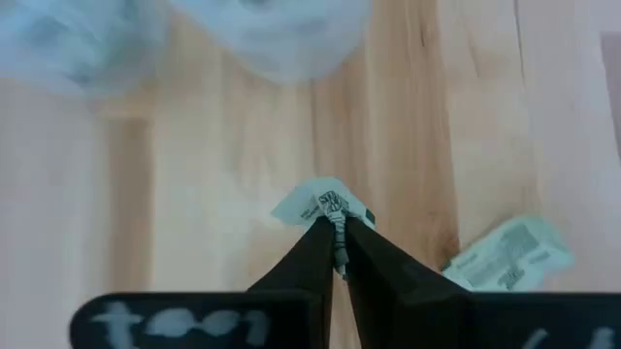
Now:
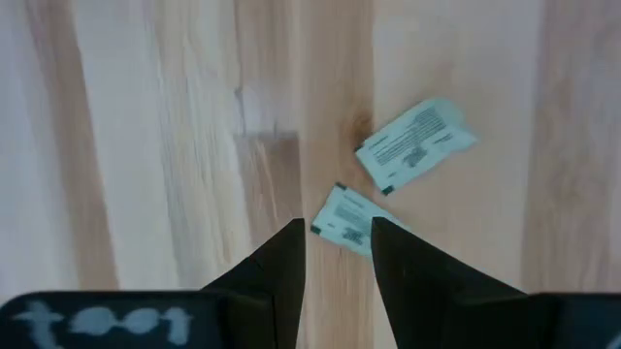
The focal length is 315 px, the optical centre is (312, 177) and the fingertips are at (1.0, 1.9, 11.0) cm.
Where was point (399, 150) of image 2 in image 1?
[492, 270]
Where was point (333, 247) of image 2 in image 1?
out of view
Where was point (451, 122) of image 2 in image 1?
[545, 240]
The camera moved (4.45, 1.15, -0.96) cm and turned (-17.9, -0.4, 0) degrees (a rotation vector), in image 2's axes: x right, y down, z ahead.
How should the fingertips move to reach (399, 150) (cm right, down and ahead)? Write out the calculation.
Match in image 1: (492, 270)
Lens distortion: small
Without the rotation = (492, 270) rotated by (17.9, 0.4, 0) degrees = (488, 169)
Parallax in x = 488 − 399 = 89 px
Pixels from centre = 488 − 312 = 176 px
Depth = (focal length × move right − pixels from centre × move ahead) / parallax = (315 × 4.45 − 176 × (-0.96)) / 89 = (1401.75 − (-168.96)) / 89 = 1570.71 / 89 = 17.6 cm
Right of the camera = (x − centre x) × depth / focal length = (399 − 312) × 17.6 / 315 = 4.9 cm
Down from the camera = (y − centre y) × depth / focal length = (150 − 177) × 17.6 / 315 = -1.5 cm
From the fingertips = (right, down, depth) − fingertips = (4.9, -1.5, 17.6) − (1.0, 1.9, 11.0) = (3.9, -3.4, 6.6) cm
Between the fingers? no
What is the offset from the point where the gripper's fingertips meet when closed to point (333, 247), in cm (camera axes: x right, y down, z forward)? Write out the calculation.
Match in image 1: out of view, so can't triangulate
Depth by eye ≈ 19.0 cm
Right of the camera = (x − centre x) × depth / focal length = (333 − 312) × 19.0 / 315 = 1.3 cm
Down from the camera = (y − centre y) × depth / focal length = (247 − 177) × 19.0 / 315 = 4.2 cm
From the fingertips = (right, down, depth) − fingertips = (1.3, 4.2, 19.0) − (1.0, 1.9, 11.0) = (0.3, 2.3, 8.0) cm
Between the fingers? no
